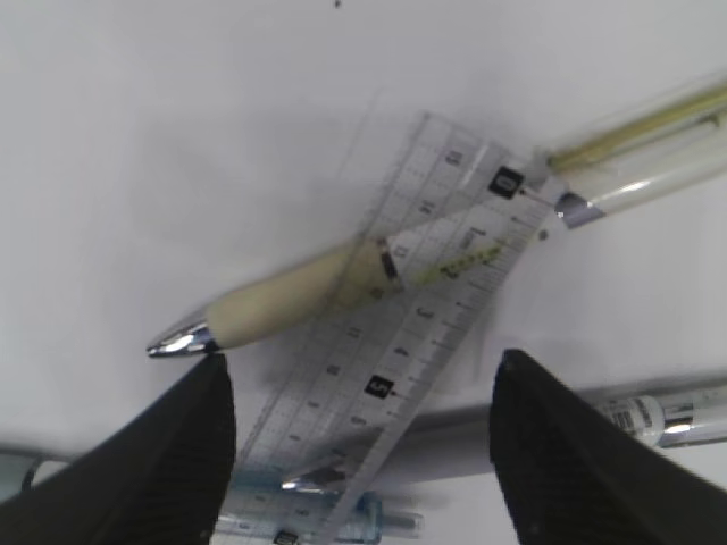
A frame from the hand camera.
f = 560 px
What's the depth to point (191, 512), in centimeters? Roughly 9.3 centimeters.
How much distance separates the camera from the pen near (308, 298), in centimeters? 11.1 centimeters or so.
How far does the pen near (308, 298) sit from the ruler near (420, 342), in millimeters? Roughly 24 millimeters in a straight line.
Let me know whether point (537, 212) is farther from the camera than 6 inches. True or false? False
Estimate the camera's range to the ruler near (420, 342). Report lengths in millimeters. That's 112 millimeters.
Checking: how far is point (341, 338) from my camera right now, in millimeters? Close to 113 millimeters.
